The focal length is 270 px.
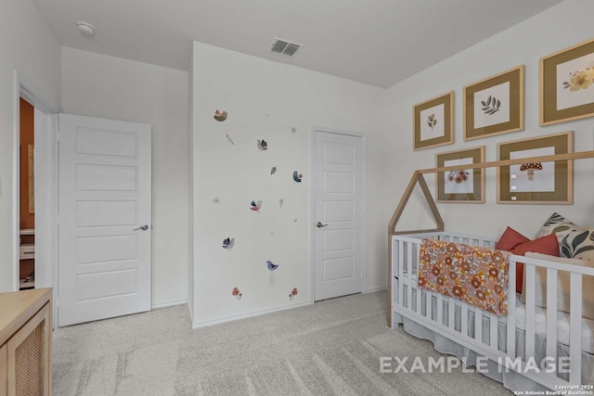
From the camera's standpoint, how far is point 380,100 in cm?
343

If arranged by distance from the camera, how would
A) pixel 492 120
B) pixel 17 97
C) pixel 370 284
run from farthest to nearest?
pixel 370 284 > pixel 492 120 > pixel 17 97

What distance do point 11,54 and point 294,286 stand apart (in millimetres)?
2782

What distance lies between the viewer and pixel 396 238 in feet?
7.64

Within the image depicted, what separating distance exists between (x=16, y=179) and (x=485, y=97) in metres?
3.58

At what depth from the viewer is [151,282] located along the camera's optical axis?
283 centimetres

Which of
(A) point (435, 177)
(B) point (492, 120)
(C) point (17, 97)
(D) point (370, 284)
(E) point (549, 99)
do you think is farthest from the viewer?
(D) point (370, 284)

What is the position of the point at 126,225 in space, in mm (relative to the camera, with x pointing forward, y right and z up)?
(2666, -1696, -277)

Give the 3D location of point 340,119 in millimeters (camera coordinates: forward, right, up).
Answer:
(3143, 506, 926)

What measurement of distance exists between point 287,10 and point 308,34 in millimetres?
351

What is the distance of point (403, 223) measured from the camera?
3205mm

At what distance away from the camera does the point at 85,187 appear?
8.25 ft

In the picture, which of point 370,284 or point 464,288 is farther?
point 370,284

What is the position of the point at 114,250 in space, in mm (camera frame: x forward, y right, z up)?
(2621, -1785, -518)

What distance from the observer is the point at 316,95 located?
3.00 metres

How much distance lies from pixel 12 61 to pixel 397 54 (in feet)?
9.68

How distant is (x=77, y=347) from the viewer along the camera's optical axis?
210 centimetres

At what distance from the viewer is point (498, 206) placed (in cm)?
229

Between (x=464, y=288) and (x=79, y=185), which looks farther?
(x=79, y=185)

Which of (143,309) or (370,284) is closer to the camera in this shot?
(143,309)

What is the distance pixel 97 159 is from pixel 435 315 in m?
3.24

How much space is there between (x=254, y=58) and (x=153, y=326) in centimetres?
272

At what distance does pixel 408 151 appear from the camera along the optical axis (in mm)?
3137
